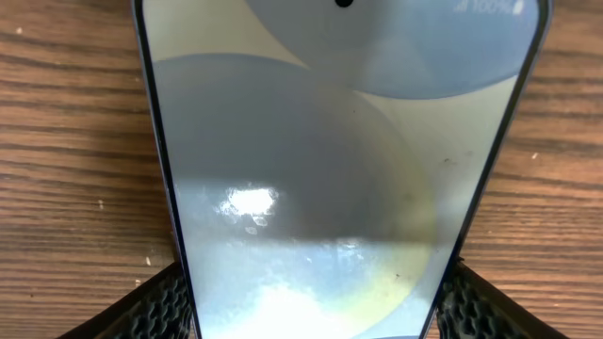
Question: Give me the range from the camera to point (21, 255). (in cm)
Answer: Approximately 9.4 cm.

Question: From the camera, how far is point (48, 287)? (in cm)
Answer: About 10.1 cm.

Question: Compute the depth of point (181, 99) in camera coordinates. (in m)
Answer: Approximately 0.066 m.

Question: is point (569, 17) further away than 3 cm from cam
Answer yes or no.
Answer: yes

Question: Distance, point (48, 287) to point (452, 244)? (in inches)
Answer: approx 5.1 in

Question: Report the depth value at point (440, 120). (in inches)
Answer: That's 2.7 in.

